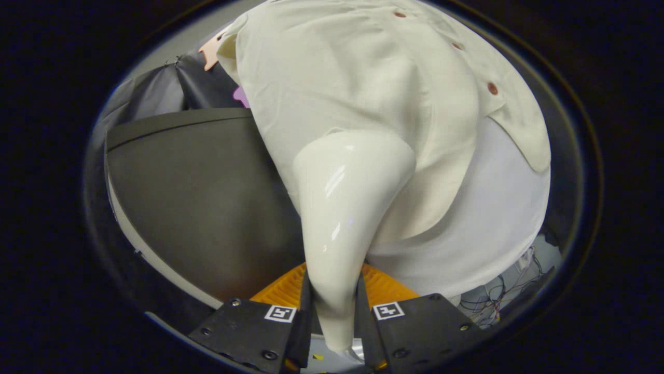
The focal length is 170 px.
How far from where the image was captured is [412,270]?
0.601 ft

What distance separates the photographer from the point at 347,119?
6.35 inches

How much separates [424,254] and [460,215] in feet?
0.24

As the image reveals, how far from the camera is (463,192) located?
6.57 inches

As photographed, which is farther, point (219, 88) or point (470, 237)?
point (219, 88)

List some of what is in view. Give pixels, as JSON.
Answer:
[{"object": "cream button-up shirt", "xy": [363, 93]}, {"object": "glossy white garment steamer", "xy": [345, 208]}, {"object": "white undershirt", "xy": [487, 218]}]

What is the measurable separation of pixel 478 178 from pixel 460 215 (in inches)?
2.40

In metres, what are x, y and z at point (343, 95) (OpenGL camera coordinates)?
(0.010, 0.119, -0.151)

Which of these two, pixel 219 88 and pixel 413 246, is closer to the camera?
pixel 413 246

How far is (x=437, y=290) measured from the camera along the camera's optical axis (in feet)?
0.58

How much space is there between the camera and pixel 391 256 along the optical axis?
188 mm

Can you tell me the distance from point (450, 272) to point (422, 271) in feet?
0.16

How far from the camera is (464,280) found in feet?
0.56

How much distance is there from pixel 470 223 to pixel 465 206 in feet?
0.09

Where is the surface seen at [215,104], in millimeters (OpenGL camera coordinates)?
(-484, 414, -465)

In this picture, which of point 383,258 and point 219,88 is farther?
point 219,88

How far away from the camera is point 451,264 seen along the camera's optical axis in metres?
0.17

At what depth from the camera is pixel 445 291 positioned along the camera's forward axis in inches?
6.89
